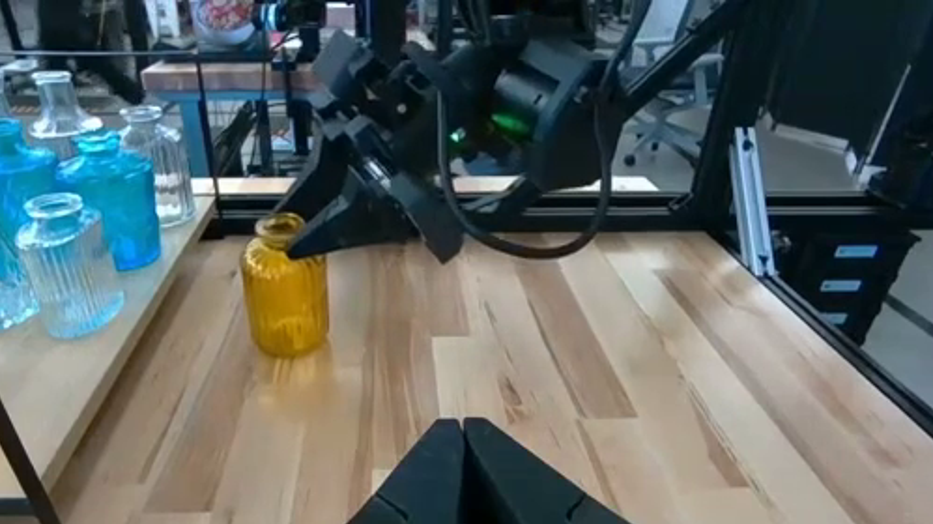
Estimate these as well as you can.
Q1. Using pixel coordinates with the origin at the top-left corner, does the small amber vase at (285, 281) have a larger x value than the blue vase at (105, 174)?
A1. yes

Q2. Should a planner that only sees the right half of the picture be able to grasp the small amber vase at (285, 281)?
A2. no

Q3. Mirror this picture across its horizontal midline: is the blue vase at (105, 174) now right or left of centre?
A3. left

